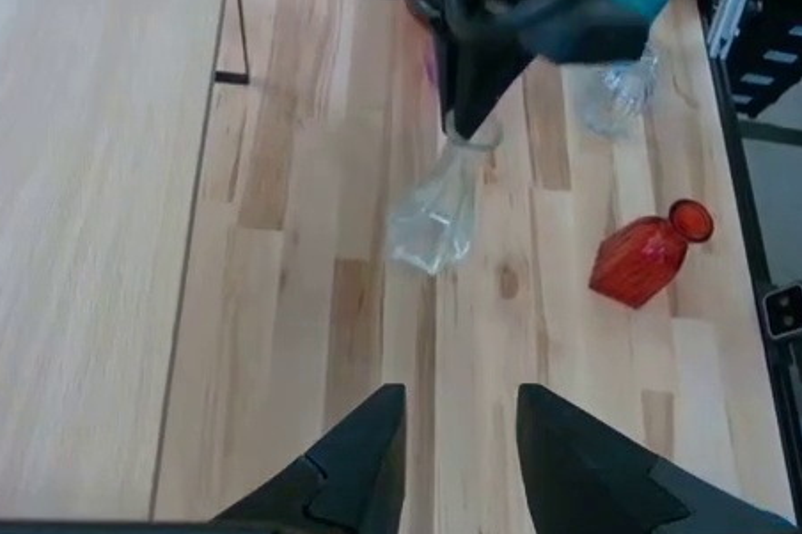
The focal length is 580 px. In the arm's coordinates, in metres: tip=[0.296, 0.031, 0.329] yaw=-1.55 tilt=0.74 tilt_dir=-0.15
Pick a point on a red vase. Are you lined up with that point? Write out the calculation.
Red vase: at (639, 258)
Where the gripper would land if it went straight down: (361, 506)
Gap right in the image: about 0.219 m
Gap up in the image: about 0.194 m
Image right, in the arm's axes = (cos(yaw), sin(yaw)) = (cos(-1.55), sin(-1.55)) = (0.021, -1.000)
Image up, in the arm's axes = (-sin(yaw), cos(yaw)) = (1.000, 0.021)
Move = gap right * image right + gap up * image up = 0.219 * (0.021, -1.000) + 0.194 * (1.000, 0.021) = (0.199, -0.215) m
Goal = tip + move = (0.296, 0.031) + (0.199, -0.215) = (0.495, -0.184) m
Distance to move = sqrt(0.199^2 + (-0.215)^2) = 0.293 m
Lined up (within 0.02 m)? 0.293 >= 0.02, so no
